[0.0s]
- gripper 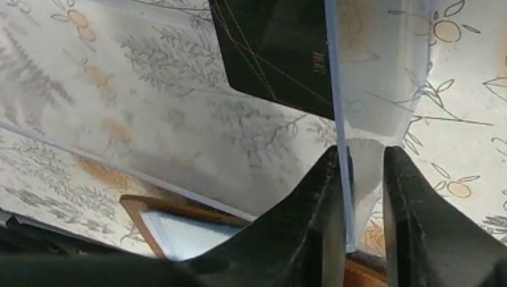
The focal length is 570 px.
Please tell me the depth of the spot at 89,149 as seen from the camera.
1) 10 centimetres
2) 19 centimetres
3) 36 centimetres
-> 3
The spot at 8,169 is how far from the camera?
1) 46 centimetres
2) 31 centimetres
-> 1
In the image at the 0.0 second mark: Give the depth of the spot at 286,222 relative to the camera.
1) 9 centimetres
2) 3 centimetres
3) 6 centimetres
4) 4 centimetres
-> 1
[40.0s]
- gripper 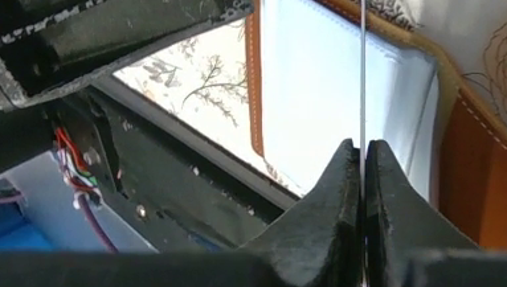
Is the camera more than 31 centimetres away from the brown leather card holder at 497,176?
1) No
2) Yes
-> 1
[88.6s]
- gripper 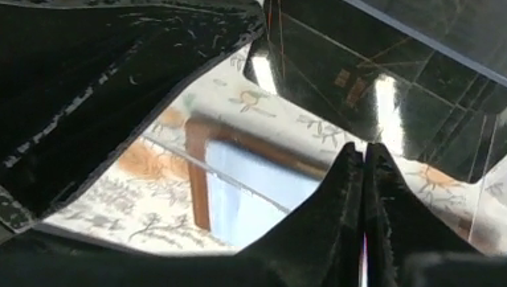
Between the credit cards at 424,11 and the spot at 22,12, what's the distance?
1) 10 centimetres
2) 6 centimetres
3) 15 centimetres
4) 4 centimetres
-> 1
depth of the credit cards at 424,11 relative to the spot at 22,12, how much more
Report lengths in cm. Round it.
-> 3 centimetres
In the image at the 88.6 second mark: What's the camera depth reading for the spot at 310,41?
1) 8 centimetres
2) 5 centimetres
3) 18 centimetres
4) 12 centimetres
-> 3
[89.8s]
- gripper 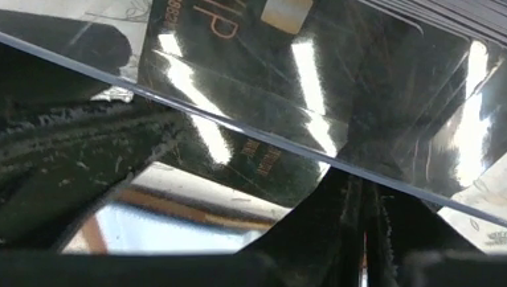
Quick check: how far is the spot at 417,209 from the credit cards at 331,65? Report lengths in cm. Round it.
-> 3 centimetres
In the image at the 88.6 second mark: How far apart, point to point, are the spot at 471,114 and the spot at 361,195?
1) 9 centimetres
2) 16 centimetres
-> 1
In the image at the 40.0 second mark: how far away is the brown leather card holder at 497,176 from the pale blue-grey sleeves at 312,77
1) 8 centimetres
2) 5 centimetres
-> 1
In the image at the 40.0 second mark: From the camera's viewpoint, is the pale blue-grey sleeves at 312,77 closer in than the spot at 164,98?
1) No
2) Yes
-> 2
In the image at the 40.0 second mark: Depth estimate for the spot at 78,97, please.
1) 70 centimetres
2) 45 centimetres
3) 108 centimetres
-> 2
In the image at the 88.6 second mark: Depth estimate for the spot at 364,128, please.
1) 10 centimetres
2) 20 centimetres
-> 2
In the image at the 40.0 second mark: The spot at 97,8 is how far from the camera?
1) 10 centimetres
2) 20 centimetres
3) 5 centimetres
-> 2
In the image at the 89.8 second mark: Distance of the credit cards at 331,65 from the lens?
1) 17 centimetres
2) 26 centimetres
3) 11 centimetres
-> 3
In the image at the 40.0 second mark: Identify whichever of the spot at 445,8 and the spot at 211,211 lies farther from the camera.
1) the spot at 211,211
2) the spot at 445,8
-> 1
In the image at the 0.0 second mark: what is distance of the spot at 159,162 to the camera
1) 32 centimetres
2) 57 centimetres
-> 1
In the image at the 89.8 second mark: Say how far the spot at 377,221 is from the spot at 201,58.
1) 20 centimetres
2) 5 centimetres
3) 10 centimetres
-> 2
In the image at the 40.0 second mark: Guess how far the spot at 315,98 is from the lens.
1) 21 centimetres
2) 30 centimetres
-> 1
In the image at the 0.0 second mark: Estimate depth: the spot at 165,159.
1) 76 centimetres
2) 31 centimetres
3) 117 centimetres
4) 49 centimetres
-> 2
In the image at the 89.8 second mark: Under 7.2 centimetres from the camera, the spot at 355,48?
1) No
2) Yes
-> 1
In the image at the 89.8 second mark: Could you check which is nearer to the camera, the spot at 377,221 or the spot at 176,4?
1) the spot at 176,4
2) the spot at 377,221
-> 2
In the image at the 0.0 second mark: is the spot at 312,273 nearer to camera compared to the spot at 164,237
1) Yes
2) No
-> 1
